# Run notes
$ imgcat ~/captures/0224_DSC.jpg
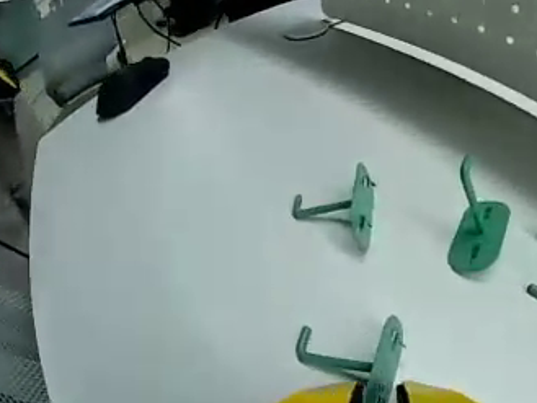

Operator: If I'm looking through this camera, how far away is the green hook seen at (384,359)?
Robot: 11.0cm
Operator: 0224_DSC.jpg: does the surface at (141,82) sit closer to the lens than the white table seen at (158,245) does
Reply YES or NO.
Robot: NO
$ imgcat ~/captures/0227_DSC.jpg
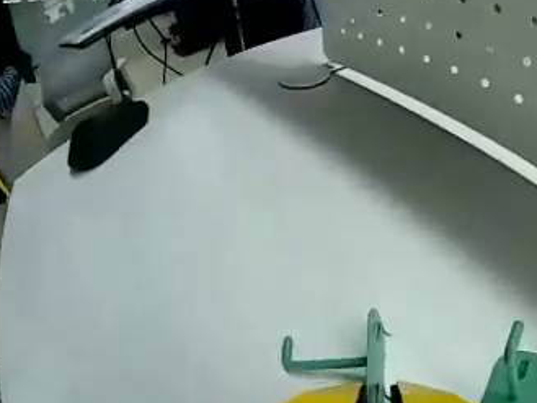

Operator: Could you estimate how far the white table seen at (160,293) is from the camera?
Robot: 18.2cm
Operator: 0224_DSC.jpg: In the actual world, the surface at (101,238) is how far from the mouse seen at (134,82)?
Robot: 21.2cm
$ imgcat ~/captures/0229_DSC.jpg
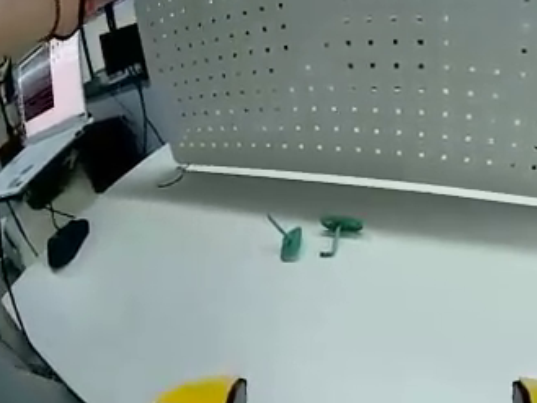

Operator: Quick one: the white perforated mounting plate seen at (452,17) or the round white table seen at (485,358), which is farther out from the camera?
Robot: the white perforated mounting plate
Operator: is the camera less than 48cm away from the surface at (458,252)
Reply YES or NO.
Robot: YES
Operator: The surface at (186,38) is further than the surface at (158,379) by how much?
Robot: 18.1cm
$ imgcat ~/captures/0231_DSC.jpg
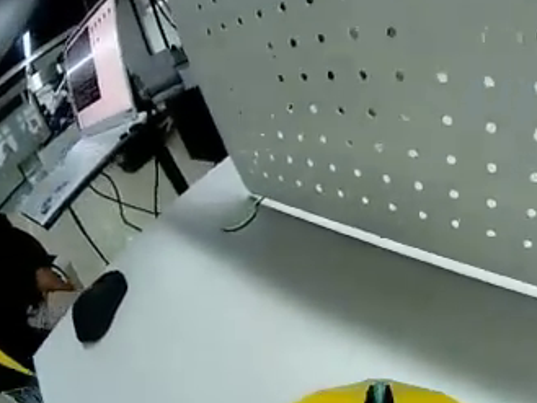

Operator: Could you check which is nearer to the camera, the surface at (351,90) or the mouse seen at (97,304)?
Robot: the surface at (351,90)
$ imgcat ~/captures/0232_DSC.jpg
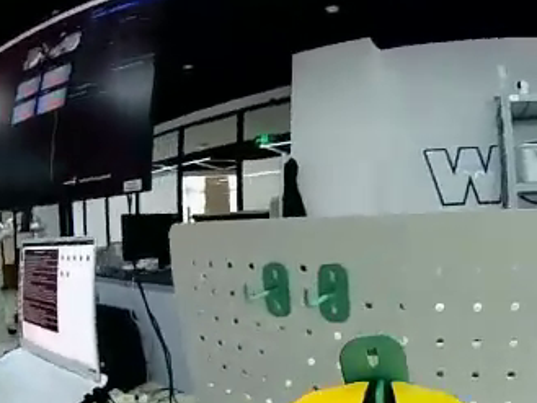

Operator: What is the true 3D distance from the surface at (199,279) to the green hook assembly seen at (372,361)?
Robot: 24.4cm
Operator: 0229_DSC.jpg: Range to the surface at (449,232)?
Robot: 31.3cm
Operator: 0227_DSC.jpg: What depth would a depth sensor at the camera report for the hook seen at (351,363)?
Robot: 12.4cm
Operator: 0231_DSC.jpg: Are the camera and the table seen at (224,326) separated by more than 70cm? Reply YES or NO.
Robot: NO
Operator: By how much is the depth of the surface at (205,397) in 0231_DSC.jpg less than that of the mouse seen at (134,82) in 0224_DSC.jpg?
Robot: 11.9cm
